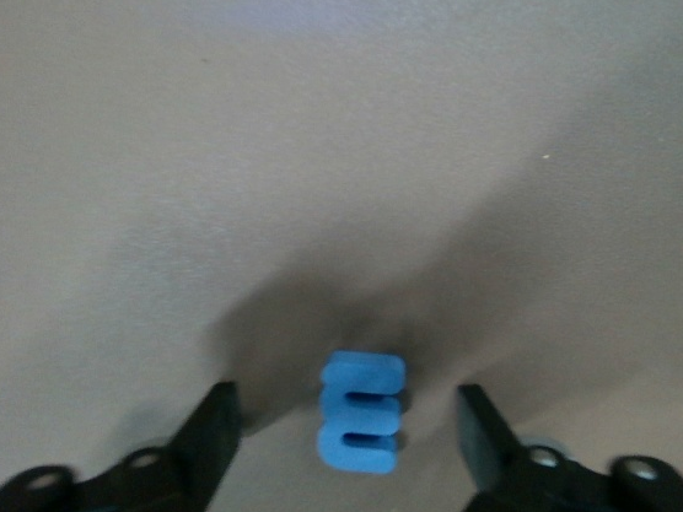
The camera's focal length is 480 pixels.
**Question:** Tell me the sideways offset of the blue letter relative to the end effector. Tell me briefly.
**Answer:** The left/right gap between the gripper fingers and the blue letter measures 0.5 centimeters right.

